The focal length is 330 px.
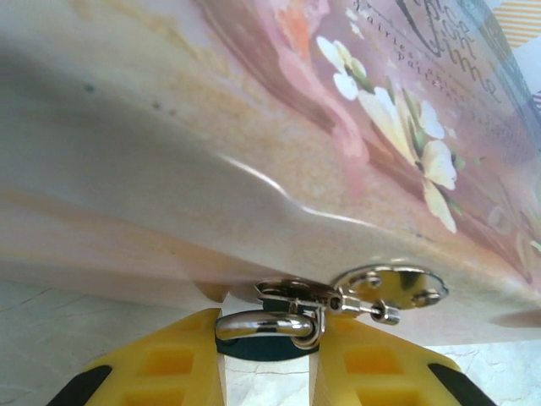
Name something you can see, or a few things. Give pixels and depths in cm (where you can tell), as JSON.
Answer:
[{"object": "padlock", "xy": [269, 325], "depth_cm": 6.8}, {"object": "pink tin", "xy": [279, 127]}, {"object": "small metal hasp", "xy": [389, 285]}]

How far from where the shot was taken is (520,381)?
260 mm

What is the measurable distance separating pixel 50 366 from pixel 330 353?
0.276ft

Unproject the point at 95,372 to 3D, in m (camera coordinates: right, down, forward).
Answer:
(-0.031, 0.031, 0.061)

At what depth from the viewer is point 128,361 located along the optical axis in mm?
65

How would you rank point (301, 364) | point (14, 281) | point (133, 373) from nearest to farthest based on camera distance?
1. point (133, 373)
2. point (14, 281)
3. point (301, 364)

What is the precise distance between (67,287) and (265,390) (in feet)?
0.283

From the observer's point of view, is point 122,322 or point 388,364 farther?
point 122,322

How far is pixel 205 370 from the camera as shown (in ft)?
0.208

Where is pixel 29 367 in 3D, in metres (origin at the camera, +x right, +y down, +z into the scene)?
(-0.068, 0.047, 0.094)

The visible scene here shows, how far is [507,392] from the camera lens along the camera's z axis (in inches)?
9.57

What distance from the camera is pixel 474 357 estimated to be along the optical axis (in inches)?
9.10

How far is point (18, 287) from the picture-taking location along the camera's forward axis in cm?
9.8

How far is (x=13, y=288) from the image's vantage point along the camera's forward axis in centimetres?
9.7

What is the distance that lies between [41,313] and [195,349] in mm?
61

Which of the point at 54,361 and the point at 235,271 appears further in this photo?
the point at 54,361

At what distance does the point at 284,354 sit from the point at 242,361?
0.193 feet

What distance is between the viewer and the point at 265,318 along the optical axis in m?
0.069
